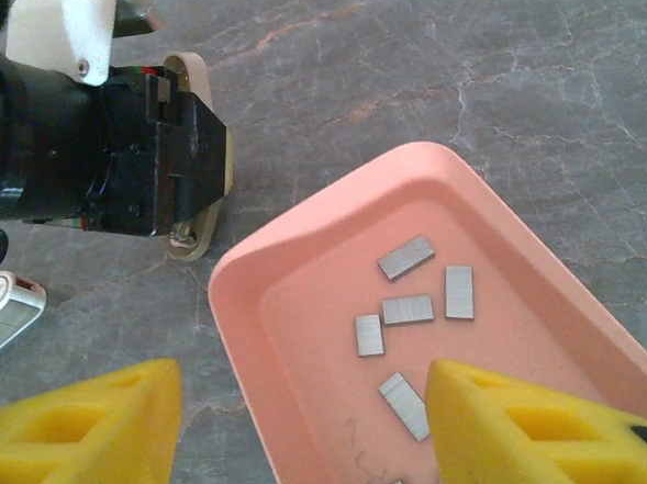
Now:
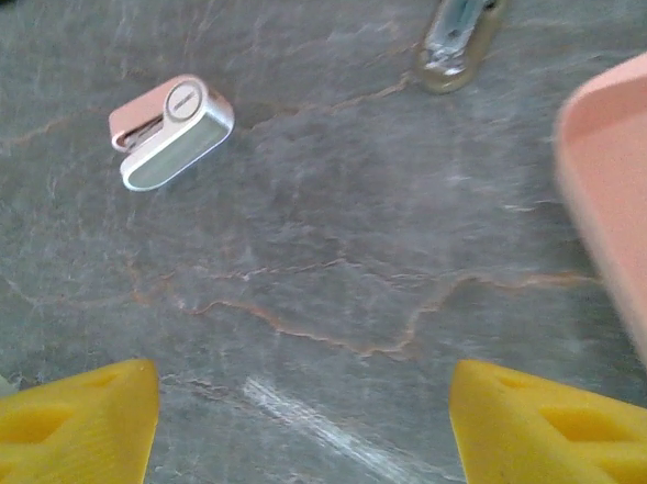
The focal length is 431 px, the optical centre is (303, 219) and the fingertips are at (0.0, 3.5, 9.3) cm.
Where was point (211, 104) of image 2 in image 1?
[16, 291]
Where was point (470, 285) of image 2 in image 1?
[205, 414]
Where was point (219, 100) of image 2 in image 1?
[33, 287]
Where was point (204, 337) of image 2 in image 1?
out of view
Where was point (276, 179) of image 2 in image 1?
[72, 345]
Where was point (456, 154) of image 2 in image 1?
[196, 309]
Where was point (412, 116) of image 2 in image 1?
[169, 284]
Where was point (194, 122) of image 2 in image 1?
[1, 306]
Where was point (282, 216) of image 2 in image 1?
[73, 377]
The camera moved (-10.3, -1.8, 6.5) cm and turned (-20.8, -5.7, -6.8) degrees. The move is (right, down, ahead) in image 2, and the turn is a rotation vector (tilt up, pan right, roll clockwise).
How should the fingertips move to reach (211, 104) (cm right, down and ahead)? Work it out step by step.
Match in image 1: (16, 291)
Lens distortion: small
With the camera's turn undone = (16, 291) rotated by (20.8, 5.7, 6.8) degrees = (73, 102)
Parallax in x = 73 − 211 = -138 px
Pixels from centre = 73 − 303 = -230 px
Depth = (focal length × move right − pixels from centre × move ahead) ÷ parallax = (431 × (-10.3) − (-230) × 6.5) ÷ (-138) = (-4439.3 − (-1495)) ÷ (-138) = -2944.3 ÷ (-138) = 21.3 cm
Right of the camera = (x − centre x) × depth ÷ focal length = (211 − 303) × 21.3 ÷ 431 = -4.5 cm
Down from the camera = (y − centre y) × depth ÷ focal length = (104 − 219) × 21.3 ÷ 431 = -5.7 cm
From the fingertips = (right, down, depth) − fingertips = (-4.5, -5.7, 21.3) − (0.0, 3.5, 9.3) = (-4.5, -9.2, 12.0) cm
Between the fingers? no
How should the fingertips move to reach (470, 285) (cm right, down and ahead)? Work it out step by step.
Match in image 1: (205, 414)
Lens distortion: small
With the camera's turn undone = (205, 414) rotated by (20.8, 5.7, 6.8) degrees = (244, 235)
Parallax in x = 244 − 470 = -226 px
Pixels from centre = 244 − 303 = -59 px
Depth = (focal length × move right − pixels from centre × move ahead) ÷ parallax = (431 × (-10.3) − (-59) × 6.5) ÷ (-226) = (-4439.3 − (-383.5)) ÷ (-226) = -4055.8 ÷ (-226) = 17.9 cm
Right of the camera = (x − centre x) × depth ÷ focal length = (470 − 303) × 17.9 ÷ 431 = 6.9 cm
Down from the camera = (y − centre y) × depth ÷ focal length = (285 − 219) × 17.9 ÷ 431 = 2.7 cm
From the fingertips = (right, down, depth) − fingertips = (6.9, 2.7, 17.9) − (0.0, 3.5, 9.3) = (6.9, -0.8, 8.6) cm
Between the fingers? no
